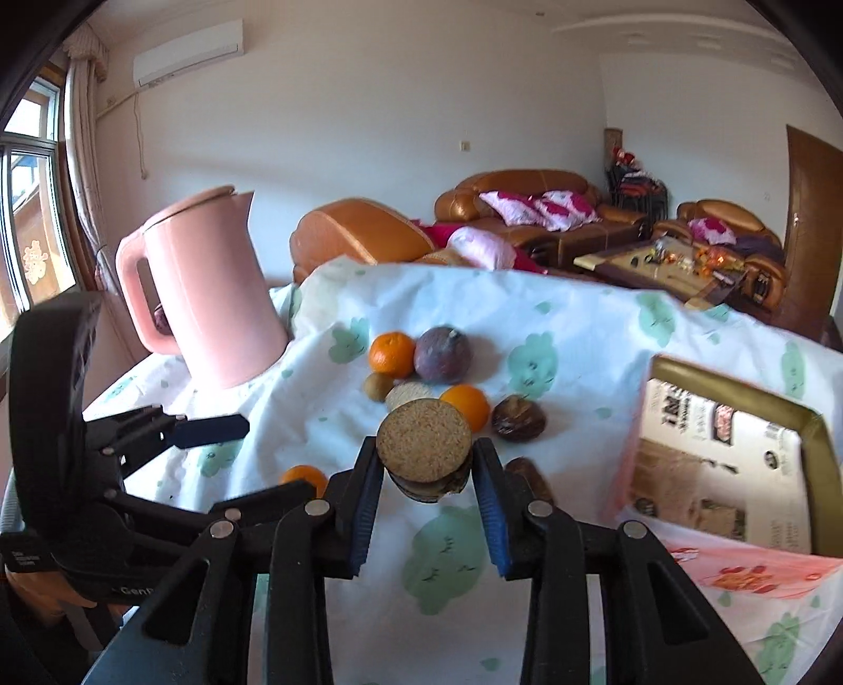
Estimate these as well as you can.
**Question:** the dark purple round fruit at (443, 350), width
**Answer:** Approx. 4.8 cm.

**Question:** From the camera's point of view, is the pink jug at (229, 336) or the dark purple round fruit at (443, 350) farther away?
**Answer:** The pink jug.

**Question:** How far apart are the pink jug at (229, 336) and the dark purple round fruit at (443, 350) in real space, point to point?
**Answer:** Approx. 23.7 cm.

